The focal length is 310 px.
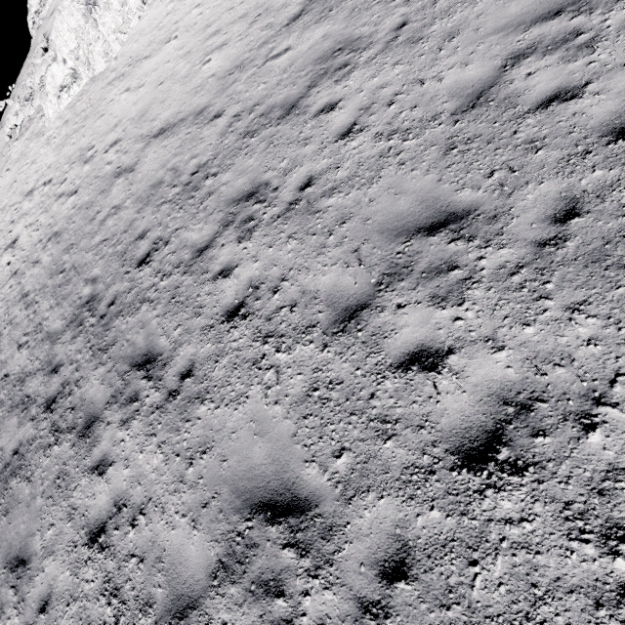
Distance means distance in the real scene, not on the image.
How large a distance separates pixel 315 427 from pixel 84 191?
14.4m

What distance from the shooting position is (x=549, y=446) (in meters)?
2.75

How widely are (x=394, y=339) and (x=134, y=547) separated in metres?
4.71

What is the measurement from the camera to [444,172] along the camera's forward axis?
4617mm

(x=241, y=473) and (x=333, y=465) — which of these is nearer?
(x=333, y=465)

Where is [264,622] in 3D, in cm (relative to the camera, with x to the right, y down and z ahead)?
(-50, 320, 322)

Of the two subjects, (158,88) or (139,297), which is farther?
(158,88)

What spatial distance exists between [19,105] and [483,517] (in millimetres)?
30930

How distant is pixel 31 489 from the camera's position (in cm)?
648

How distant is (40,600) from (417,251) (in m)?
7.96

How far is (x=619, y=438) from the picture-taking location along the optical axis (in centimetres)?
257

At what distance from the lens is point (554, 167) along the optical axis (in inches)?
152

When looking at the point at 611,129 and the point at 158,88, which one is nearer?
the point at 611,129

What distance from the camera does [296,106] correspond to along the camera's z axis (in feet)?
23.8

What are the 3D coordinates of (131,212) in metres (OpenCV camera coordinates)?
(-5.57, -3.08, 9.61)

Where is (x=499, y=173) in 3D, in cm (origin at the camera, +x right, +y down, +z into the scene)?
(250, -186, 418)

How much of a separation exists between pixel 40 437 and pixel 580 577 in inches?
378

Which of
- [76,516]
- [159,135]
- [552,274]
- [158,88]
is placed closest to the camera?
[552,274]

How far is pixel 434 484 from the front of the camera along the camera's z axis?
119 inches

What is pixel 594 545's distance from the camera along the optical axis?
7.82 feet

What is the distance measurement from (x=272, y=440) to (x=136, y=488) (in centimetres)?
263

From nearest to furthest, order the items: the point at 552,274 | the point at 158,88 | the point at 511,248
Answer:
the point at 552,274 < the point at 511,248 < the point at 158,88

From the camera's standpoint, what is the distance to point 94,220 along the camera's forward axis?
11078mm
